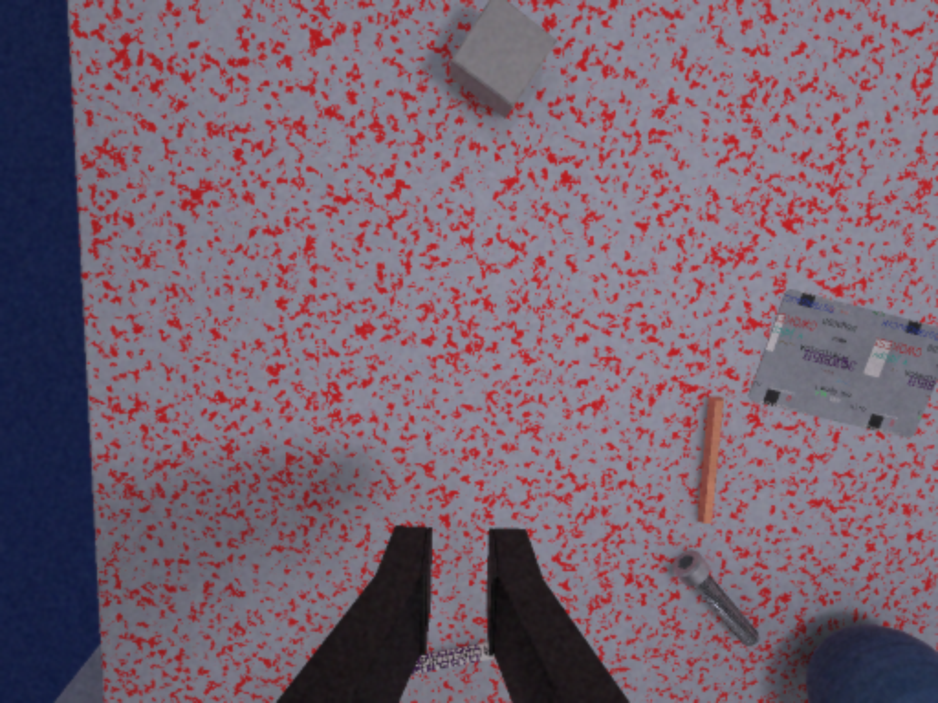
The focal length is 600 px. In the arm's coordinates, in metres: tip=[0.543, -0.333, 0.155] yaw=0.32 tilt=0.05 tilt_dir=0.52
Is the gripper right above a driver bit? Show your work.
Driver bit: at (709, 458)
Going straight down, the gripper lands at: (450, 430)
Gap right in the image ≈ 0.121 m
Gap up in the image ≈ -0.011 m
Image right, in the arm's axes = (cos(yaw), sin(yaw)) = (cos(0.32), sin(0.32)) = (0.949, 0.315)
Image up, in the arm's axes = (-sin(yaw), cos(yaw)) = (-0.315, 0.949)
Move = gap right * image right + gap up * image up = 0.121 * (0.949, 0.315) + (-0.011) * (-0.315, 0.949) = (0.118, 0.028) m
Target = tip + move = (0.543, -0.333) + (0.118, 0.028) = (0.661, -0.305) m
Length of the move = sqrt(0.118^2 + 0.028^2) = 0.121 m
Lined up (within 0.02 m)? 0.121 >= 0.02, so no
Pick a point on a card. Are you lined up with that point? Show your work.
Card: at (847, 365)
Going straight down, the gripper lands at: (450, 430)
Gap right in the image ≈ 0.184 m
Gap up in the image ≈ 0.033 m
Image right, in the arm's axes = (cos(yaw), sin(yaw)) = (cos(0.32), sin(0.32)) = (0.949, 0.315)
Image up, in the arm's axes = (-sin(yaw), cos(yaw)) = (-0.315, 0.949)
Move = gap right * image right + gap up * image up = 0.184 * (0.949, 0.315) + 0.033 * (-0.315, 0.949) = (0.164, 0.089) m
Target = tip + move = (0.543, -0.333) + (0.164, 0.089) = (0.707, -0.244) m
Length of the move = sqrt(0.164^2 + 0.089^2) = 0.187 m
Lined up (within 0.02 m)? 0.187 >= 0.02, so no
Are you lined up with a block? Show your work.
Block: at (501, 55)
Going straight down, the gripper lands at: (450, 430)
Gap right in the image ≈ 0.015 m
Gap up in the image ≈ 0.153 m
Image right, in the arm's axes = (cos(yaw), sin(yaw)) = (cos(0.32), sin(0.32)) = (0.949, 0.315)
Image up, in the arm's axes = (-sin(yaw), cos(yaw)) = (-0.315, 0.949)
Move = gap right * image right + gap up * image up = 0.015 * (0.949, 0.315) + 0.153 * (-0.315, 0.949) = (-0.034, 0.150) m
Target = tip + move = (0.543, -0.333) + (-0.034, 0.150) = (0.509, -0.183) m
Length of the move = sqrt((-0.034)^2 + 0.150^2) = 0.154 m
Lined up (within 0.02 m)? 0.154 >= 0.02, so no
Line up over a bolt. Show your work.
Bolt: at (713, 595)
Going straight down, the gripper lands at: (450, 430)
Gap right in the image ≈ 0.128 m
Gap up in the image ≈ -0.079 m
Image right, in the arm's axes = (cos(yaw), sin(yaw)) = (cos(0.32), sin(0.32)) = (0.949, 0.315)
Image up, in the arm's axes = (-sin(yaw), cos(yaw)) = (-0.315, 0.949)
Move = gap right * image right + gap up * image up = 0.128 * (0.949, 0.315) + (-0.079) * (-0.315, 0.949) = (0.146, -0.035) m
Target = tip + move = (0.543, -0.333) + (0.146, -0.035) = (0.689, -0.368) m
Length of the move = sqrt(0.146^2 + (-0.035)^2) = 0.150 m
Lined up to begin with (within 0.02 m)? 0.150 >= 0.02, so no
